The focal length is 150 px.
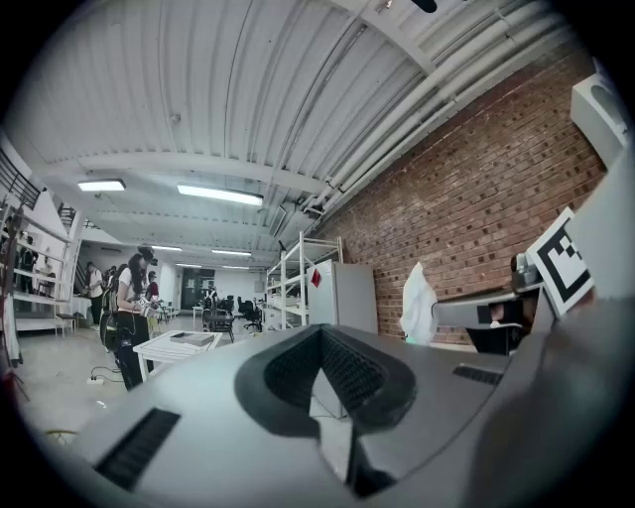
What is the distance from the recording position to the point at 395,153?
1.239m

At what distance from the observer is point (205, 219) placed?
288.9cm

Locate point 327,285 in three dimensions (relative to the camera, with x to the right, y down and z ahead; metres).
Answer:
(0.087, 0.276, 1.294)

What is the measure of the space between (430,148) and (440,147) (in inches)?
4.02

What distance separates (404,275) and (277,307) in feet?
7.704

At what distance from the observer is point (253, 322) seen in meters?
4.581

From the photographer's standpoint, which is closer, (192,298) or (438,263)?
(438,263)

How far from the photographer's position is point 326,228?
2.635 metres

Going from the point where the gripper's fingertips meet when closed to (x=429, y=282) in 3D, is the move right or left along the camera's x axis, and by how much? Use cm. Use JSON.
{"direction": "right", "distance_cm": 89.4}

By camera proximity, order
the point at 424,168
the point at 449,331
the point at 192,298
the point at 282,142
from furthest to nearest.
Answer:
the point at 192,298 > the point at 282,142 > the point at 424,168 > the point at 449,331

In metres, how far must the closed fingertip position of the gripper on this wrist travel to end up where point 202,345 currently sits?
1.415

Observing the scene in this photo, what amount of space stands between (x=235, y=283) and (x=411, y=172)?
5455mm

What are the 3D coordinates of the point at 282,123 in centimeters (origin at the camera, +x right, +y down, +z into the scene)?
(-38.4, -140.3, 128.6)

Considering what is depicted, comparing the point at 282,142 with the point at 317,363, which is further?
the point at 282,142

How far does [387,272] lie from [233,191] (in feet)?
6.825

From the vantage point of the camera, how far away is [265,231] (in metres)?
3.632

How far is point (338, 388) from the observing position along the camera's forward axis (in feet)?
0.249

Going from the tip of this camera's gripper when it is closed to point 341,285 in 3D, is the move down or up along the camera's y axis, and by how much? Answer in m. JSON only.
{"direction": "down", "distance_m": 0.224}

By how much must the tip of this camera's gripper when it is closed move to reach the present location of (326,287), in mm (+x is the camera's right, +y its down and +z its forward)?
(70, 241, 1190)

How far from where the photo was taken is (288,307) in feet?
7.403

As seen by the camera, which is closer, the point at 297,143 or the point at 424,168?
the point at 424,168

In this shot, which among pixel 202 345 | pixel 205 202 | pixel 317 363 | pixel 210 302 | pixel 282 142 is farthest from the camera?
pixel 210 302

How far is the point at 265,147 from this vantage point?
1543 millimetres

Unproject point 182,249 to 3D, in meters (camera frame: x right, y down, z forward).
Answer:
(-4.092, -0.133, 3.601)

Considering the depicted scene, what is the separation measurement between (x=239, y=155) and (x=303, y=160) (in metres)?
0.833

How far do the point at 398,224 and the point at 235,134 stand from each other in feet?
6.662

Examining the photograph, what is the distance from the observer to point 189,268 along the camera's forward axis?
4.308m
